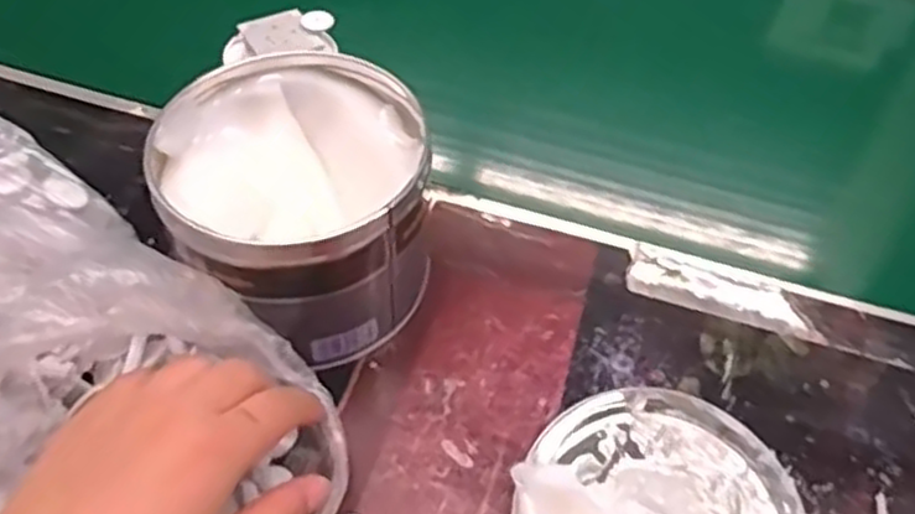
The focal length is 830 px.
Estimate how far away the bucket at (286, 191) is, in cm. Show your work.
Endpoints: (315, 50), (315, 371)
Physical size: about 16.1 cm
Size in pixels = 371 - 50 = 321 px
Distance from the camera = focal length * physical size / size in pixels = 830 * 16.1 / 321 = 41.6 cm
